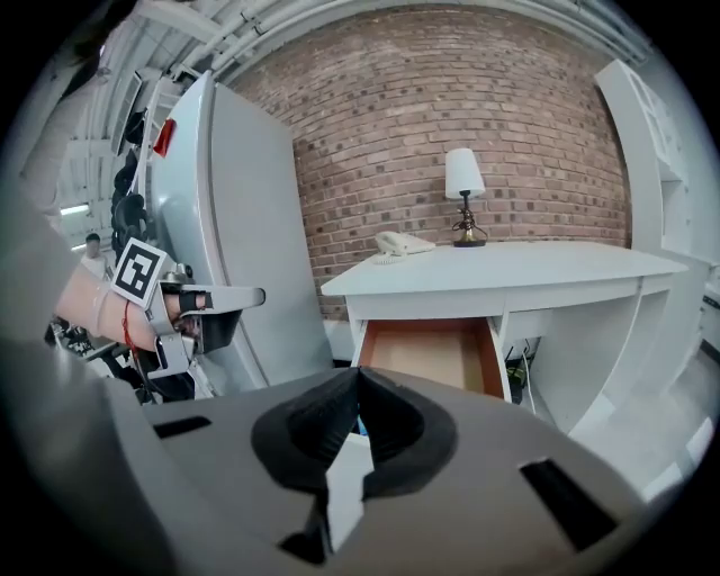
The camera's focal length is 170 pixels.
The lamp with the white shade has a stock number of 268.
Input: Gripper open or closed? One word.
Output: Closed
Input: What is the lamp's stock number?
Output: It is 268.
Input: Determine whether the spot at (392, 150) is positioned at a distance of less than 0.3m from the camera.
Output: no
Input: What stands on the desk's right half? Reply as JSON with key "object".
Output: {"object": "table lamp"}
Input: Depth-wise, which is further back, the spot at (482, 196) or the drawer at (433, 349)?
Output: I think the spot at (482, 196).
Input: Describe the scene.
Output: A white desk with a lamp and a corded telephone on top stands against a brick wall, and one of its drawers is pulled out. A tall pale cabinet-like unit, possibly a fridge, is to the left, and a white shelving unit is to the right. A person's arm wearing a device with a black-and-white square marker reaches in from the left.
